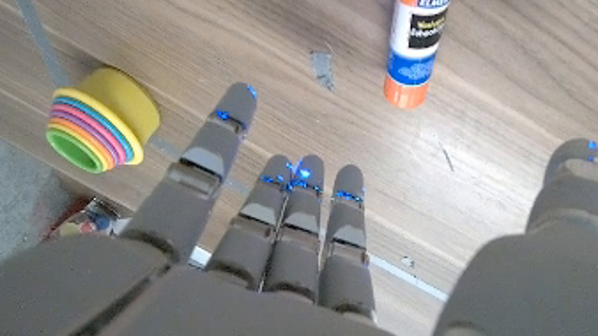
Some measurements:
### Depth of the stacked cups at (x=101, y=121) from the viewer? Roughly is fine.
It's roughly 38 cm from the lens.

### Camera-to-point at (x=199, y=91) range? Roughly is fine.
About 37 cm.

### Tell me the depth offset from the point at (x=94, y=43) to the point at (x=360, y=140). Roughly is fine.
Depth difference is -8 cm.

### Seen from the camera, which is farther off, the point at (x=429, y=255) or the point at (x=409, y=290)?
I'd go with the point at (x=409, y=290).

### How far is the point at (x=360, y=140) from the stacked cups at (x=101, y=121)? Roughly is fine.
approx 22 cm

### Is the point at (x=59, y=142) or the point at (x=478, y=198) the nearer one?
The point at (x=478, y=198) is in front.

